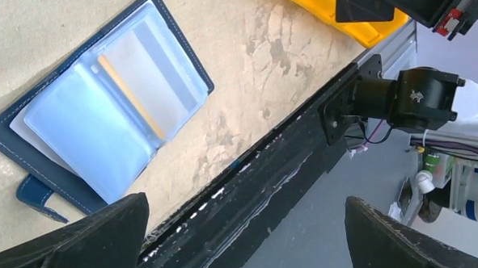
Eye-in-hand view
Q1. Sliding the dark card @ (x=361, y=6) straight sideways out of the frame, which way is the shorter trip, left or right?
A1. right

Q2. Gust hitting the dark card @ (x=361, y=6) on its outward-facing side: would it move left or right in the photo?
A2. left

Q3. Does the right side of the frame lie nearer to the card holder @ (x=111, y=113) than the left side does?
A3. no

